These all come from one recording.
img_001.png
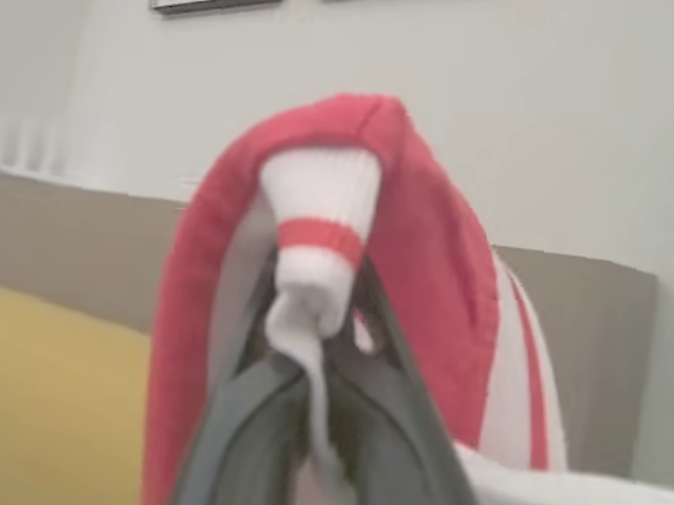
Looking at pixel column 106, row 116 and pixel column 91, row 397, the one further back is pixel column 106, row 116.
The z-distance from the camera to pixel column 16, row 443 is 0.827 m.
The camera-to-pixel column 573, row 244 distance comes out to 1.060 m.
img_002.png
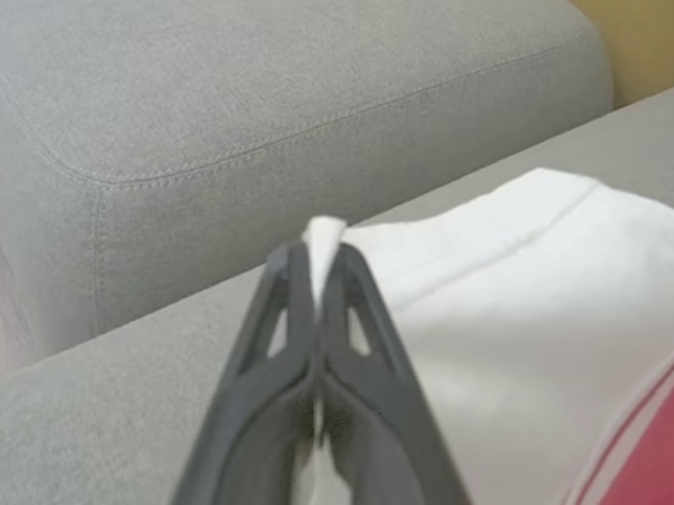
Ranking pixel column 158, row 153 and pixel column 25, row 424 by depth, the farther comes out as pixel column 158, row 153.
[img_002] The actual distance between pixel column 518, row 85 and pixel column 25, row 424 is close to 0.487 m.
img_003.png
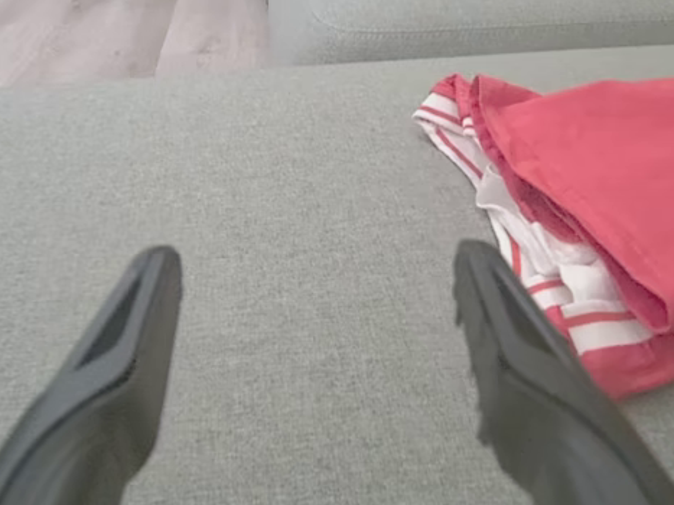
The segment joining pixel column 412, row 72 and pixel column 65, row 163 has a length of 0.243 m.
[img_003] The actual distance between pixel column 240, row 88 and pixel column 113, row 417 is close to 0.418 m.
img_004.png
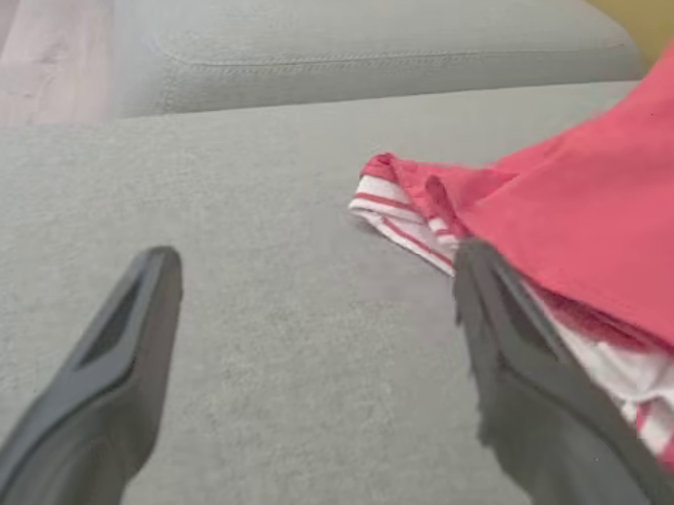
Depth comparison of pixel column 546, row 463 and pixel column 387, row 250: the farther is pixel column 387, row 250.
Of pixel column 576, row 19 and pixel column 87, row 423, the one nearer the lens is pixel column 87, row 423.
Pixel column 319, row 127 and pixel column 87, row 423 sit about 0.375 m from each other.
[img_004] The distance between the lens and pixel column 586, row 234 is 0.287 m.
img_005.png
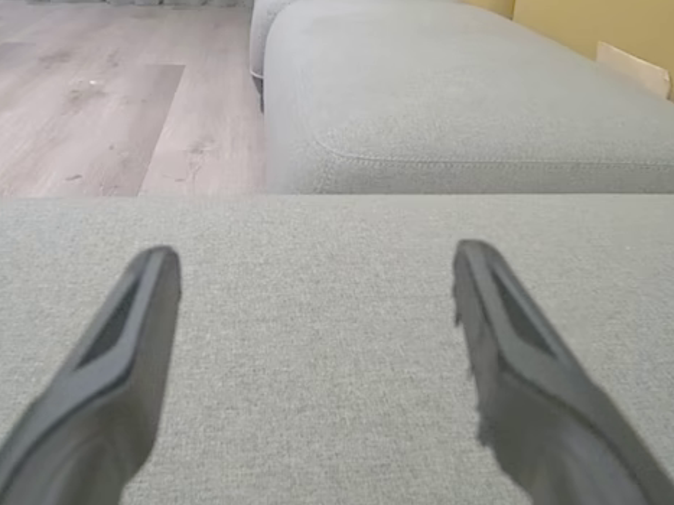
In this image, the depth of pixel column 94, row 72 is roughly 2.305 m.
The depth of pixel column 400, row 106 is 0.836 m.
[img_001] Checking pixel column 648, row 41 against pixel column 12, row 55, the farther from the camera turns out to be pixel column 12, row 55.
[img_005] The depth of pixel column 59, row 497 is 0.070 m.
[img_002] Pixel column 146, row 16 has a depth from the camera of 0.598 m.
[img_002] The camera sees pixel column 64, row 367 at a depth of 0.323 m.
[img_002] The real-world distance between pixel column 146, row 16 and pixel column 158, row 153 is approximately 0.183 m.
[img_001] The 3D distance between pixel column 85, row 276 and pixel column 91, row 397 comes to 0.558 m.
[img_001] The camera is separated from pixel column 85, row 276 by 1.309 m.
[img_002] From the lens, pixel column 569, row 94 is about 0.655 m away.
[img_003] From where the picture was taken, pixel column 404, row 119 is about 0.412 m away.
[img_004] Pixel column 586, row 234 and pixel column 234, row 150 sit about 0.202 m from each other.
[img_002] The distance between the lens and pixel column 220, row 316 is 0.345 m.
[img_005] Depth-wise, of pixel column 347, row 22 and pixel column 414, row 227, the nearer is pixel column 414, row 227.
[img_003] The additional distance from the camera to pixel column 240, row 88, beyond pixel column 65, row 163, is 0.092 m.
